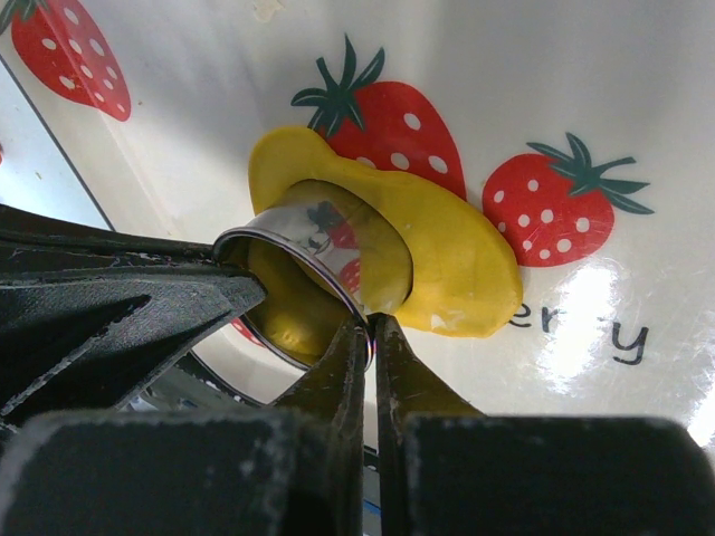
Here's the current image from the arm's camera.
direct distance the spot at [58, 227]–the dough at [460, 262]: 12.0 cm.
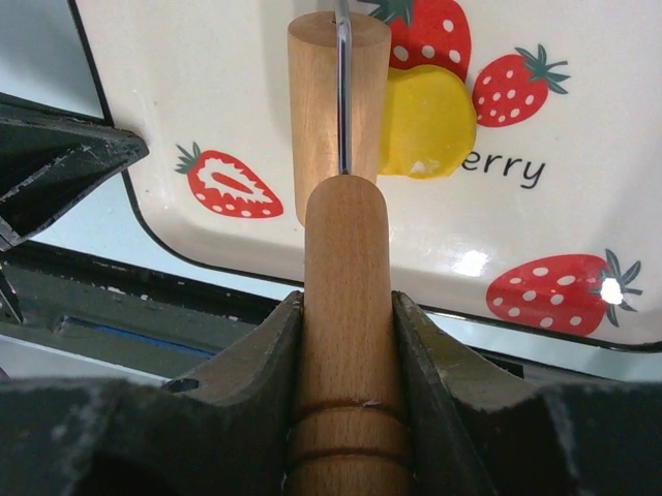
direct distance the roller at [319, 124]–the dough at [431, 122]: 5.9 cm.
